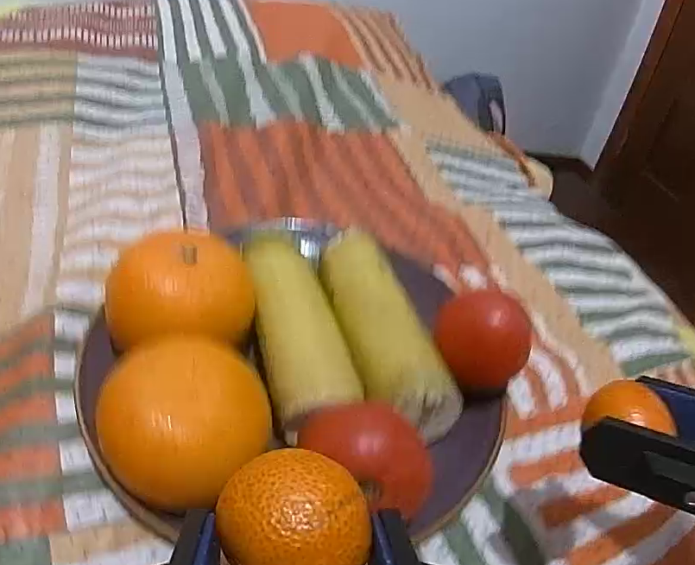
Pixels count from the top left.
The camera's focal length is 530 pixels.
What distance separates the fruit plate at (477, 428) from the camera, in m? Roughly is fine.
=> 0.22
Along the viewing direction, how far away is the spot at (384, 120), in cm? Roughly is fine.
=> 47
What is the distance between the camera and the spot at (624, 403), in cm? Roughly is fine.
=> 14
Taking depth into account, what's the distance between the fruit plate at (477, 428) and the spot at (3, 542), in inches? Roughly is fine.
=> 8
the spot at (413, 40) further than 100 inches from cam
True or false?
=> false
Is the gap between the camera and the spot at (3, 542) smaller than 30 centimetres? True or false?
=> true
